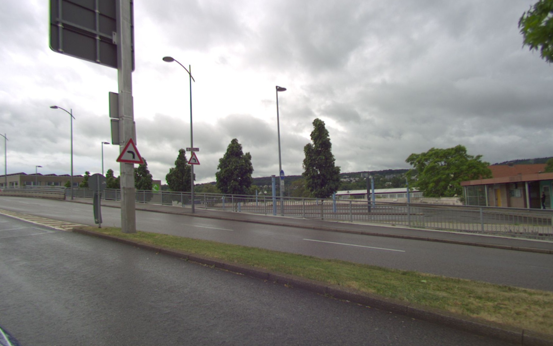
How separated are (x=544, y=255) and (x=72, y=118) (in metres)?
35.6

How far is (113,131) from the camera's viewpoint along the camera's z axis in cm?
927

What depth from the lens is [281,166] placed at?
62.8ft

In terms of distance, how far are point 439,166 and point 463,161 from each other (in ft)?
11.2

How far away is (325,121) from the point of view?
53.9 ft

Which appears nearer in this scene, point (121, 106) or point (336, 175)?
point (121, 106)

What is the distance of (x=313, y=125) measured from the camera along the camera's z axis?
17.0m

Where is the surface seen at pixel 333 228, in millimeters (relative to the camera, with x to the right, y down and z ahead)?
(2314, 2189, 13300)

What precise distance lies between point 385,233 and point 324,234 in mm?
2229

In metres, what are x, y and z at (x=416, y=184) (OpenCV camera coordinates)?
(20.74, 1.70, 49.04)

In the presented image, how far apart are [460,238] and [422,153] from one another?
147 feet

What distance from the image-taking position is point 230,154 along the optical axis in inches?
807

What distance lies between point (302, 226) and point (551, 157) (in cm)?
7339

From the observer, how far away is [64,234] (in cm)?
943

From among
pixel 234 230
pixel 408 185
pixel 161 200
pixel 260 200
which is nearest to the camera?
pixel 234 230

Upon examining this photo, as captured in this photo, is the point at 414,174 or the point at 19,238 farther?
the point at 414,174

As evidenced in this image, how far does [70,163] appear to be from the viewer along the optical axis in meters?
30.6

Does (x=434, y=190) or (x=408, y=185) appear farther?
(x=408, y=185)

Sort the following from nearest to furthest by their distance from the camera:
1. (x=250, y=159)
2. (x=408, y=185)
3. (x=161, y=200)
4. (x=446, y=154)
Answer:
(x=250, y=159), (x=161, y=200), (x=446, y=154), (x=408, y=185)

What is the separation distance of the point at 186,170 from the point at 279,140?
8.49 m

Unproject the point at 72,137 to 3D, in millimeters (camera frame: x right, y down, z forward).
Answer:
(-19798, -3299, 30968)

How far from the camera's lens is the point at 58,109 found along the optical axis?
99.2 ft

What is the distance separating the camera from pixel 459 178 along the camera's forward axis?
5538 cm
